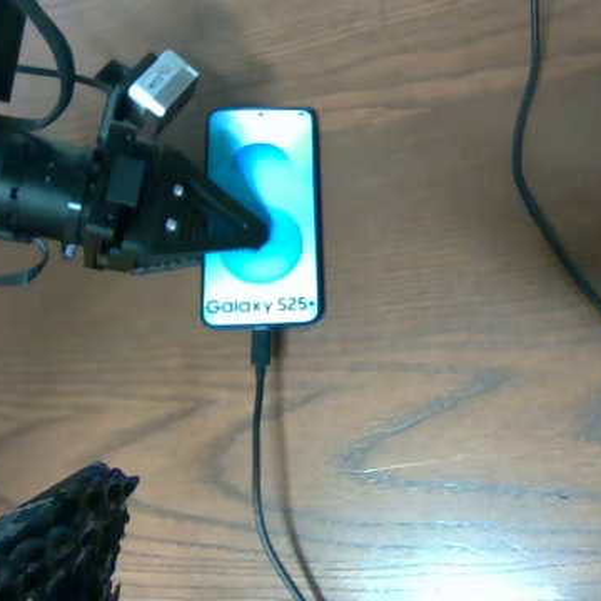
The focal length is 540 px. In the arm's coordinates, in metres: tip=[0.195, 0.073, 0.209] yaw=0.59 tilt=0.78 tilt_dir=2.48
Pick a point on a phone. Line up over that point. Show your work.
Phone: at (261, 282)
Going straight down, the gripper lands at: (492, 476)
Gap right in the picture ≈ -0.139 m
Gap up in the picture ≈ 0.118 m
Picture right, in the arm's axes = (cos(yaw), sin(yaw)) = (cos(0.59), sin(0.59)) = (0.831, 0.556)
Picture up, in the arm's axes = (-sin(yaw), cos(yaw)) = (-0.556, 0.831)
Move = gap right × picture right + gap up × picture up = -0.139 × (0.831, 0.556) + 0.118 × (-0.556, 0.831) = (-0.181, 0.021) m
Target = tip + move = (0.195, 0.073) + (-0.181, 0.021) = (0.014, 0.094) m
Length of the move = √((-0.181)² + 0.021²) = 0.182 m
Lined up before the move (within 0.02 m)? 0.182 ≥ 0.02, so no
